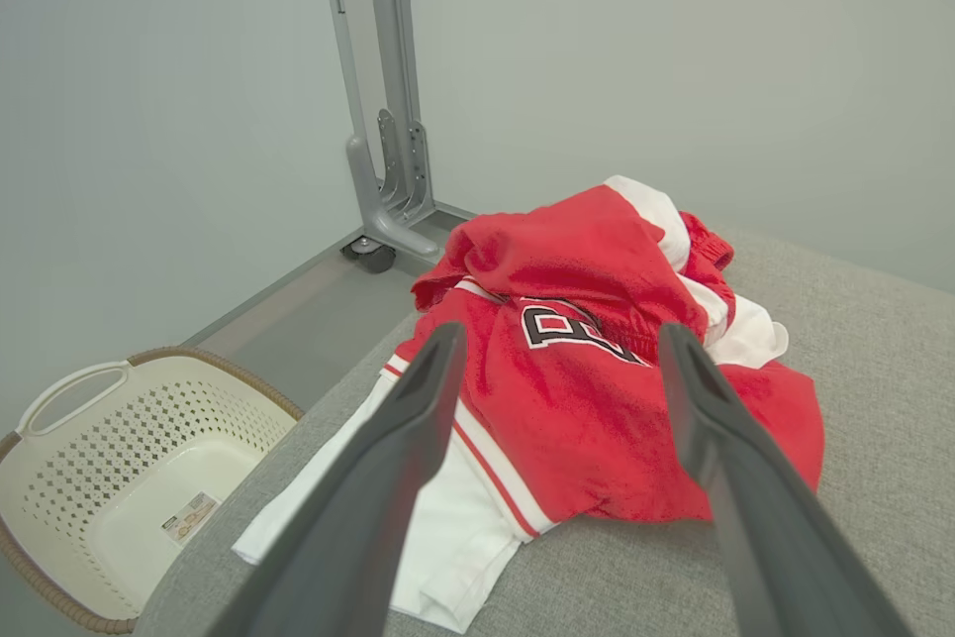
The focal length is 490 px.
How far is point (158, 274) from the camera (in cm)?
54.7
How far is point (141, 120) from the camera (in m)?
0.469
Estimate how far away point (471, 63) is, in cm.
66.1
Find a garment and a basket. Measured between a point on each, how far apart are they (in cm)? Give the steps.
Garment: at (596, 367), depth ≈ 21.9 cm
Basket: at (102, 456), depth ≈ 49.4 cm
Difference across the image ≈ 51.0 cm
Depth difference = 49.4 − 21.9 = 27.5 cm
Distance = √(difference across the image² + depth difference²) = √(51.0² + 27.5²) = 57.9 cm
